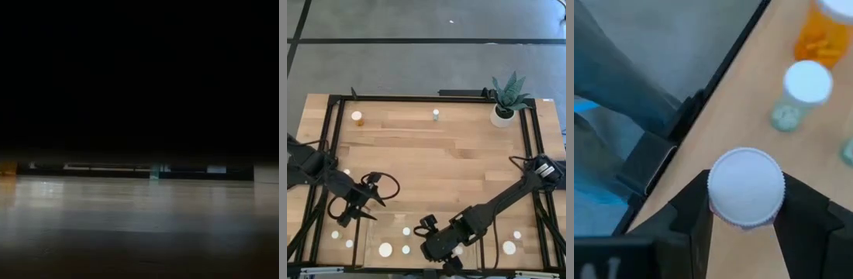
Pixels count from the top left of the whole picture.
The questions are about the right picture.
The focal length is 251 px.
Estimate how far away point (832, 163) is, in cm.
18.9
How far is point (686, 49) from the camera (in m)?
1.143
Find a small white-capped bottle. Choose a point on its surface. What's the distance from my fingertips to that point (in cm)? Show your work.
Where the fingertips would meet: pixel (744, 181), depth ≈ 10.9 cm
Small white-capped bottle: pixel (745, 187), depth ≈ 8.3 cm
Ahead = object depth - fingertip depth = 8.3 - 10.9 = -2.6 cm
Right of the fingertips ≈ -0.2 cm
Down from the fingertips ≈ -0.2 cm
Straight-line distance = √(ahead² + right² + down²) = √((-2.6)² + (-0.2)² + (-0.2)²) = 2.6 cm
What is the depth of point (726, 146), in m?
0.194
